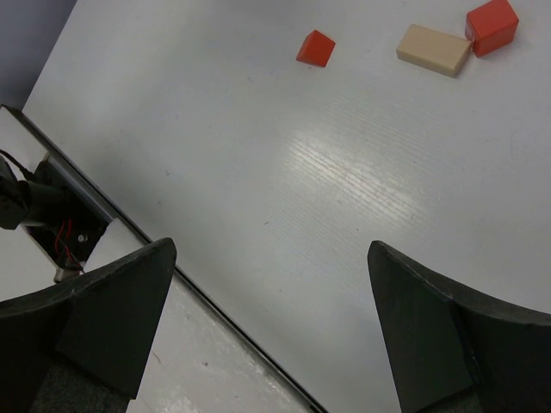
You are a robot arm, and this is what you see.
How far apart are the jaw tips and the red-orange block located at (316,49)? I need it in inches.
Around 11.3 inches.
